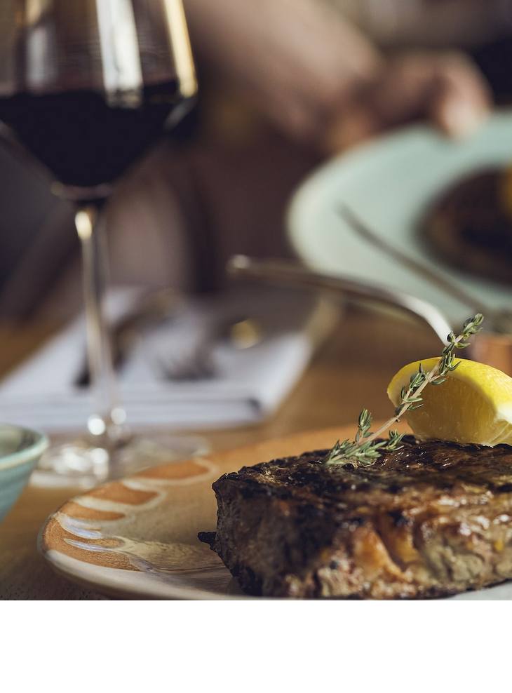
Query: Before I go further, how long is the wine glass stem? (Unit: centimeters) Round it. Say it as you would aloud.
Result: eleven centimetres
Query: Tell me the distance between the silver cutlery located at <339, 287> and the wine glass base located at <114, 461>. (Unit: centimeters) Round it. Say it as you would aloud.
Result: twelve centimetres
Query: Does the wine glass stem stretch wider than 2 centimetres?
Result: no
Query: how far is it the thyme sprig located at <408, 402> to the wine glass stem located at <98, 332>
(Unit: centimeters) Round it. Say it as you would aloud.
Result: twenty-two centimetres
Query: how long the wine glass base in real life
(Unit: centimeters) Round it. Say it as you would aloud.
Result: seven centimetres
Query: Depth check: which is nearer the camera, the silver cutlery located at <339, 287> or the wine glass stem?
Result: the silver cutlery
